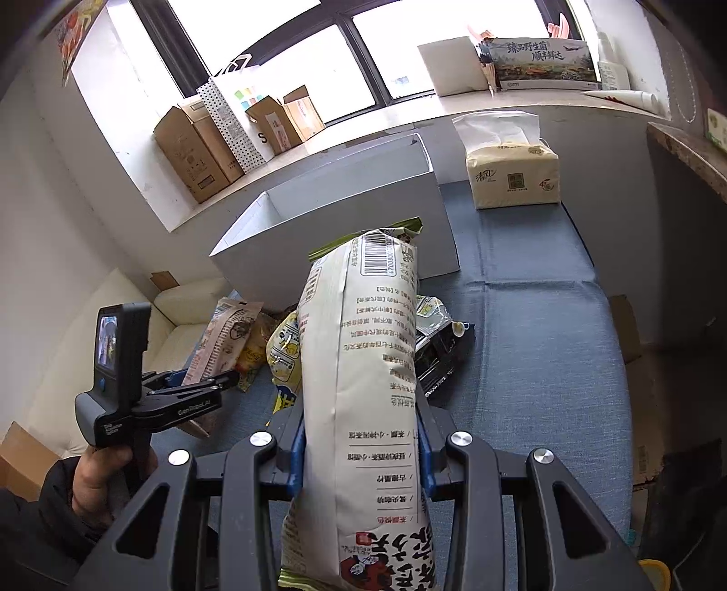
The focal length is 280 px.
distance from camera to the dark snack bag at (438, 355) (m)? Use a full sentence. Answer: The dark snack bag at (438, 355) has a depth from the camera of 0.193 m.
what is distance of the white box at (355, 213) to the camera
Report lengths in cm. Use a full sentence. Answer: From the viewpoint of this photo, the white box at (355, 213) is 25.9 cm away.
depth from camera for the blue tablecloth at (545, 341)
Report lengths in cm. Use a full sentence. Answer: Relative to the camera, the blue tablecloth at (545, 341) sits at a depth of 19.7 cm.
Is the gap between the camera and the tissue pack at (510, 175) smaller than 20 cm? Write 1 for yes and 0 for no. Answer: 0
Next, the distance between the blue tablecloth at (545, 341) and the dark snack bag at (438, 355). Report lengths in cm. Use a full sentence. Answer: In the real scene, the blue tablecloth at (545, 341) and the dark snack bag at (438, 355) are separated by 10.0 cm, point to point.
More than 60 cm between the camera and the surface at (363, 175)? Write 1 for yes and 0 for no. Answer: 0
